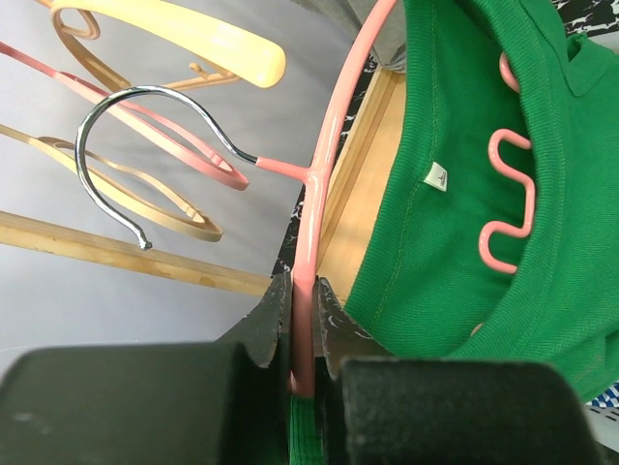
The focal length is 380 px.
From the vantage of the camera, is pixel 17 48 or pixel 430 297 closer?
pixel 430 297

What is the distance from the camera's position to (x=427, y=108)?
18.6 cm

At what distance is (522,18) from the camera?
0.592 ft

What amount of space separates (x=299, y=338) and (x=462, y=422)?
9.0cm

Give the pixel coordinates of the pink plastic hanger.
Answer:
(334, 126)

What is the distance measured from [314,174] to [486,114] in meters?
0.120

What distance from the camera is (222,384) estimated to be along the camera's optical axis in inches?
1.53

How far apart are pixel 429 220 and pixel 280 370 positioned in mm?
131

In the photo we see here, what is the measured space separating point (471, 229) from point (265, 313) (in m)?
0.133

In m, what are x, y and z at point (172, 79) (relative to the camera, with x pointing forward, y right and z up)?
(0.622, -0.230, 0.259)

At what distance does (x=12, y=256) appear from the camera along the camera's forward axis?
0.536 m

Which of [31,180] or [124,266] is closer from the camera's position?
[124,266]

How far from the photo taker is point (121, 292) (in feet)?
2.094

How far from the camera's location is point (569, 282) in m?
0.175

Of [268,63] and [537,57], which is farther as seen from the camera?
[268,63]

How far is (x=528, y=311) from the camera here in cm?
16.5

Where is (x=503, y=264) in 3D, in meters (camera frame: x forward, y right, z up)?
(0.177, 0.091, -0.014)

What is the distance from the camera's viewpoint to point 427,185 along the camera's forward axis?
18.7cm
